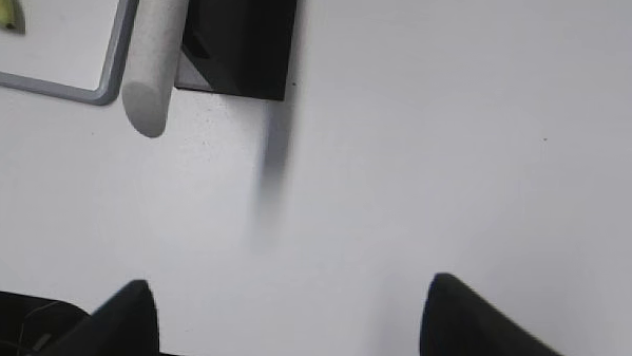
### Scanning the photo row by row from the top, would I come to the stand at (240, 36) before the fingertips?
yes

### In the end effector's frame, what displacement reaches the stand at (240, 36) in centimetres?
2.8 left / 3.7 up / 25.3 forward

